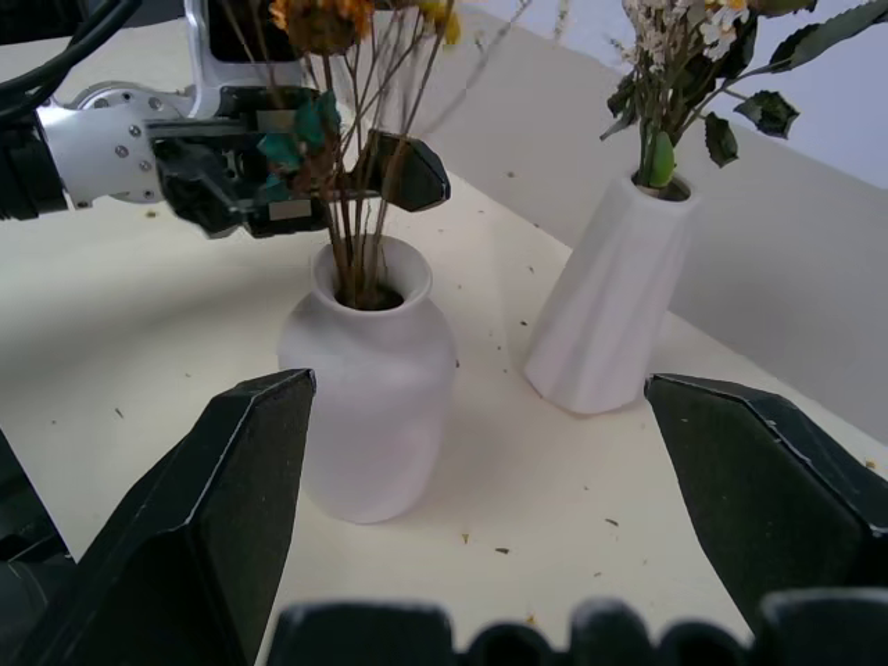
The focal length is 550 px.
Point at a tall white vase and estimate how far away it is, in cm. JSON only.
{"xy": [597, 326], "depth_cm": 31.3}
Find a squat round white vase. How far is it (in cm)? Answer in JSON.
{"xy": [383, 366], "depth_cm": 21.2}
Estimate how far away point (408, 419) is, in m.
0.233
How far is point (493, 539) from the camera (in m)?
0.289
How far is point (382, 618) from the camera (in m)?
0.047
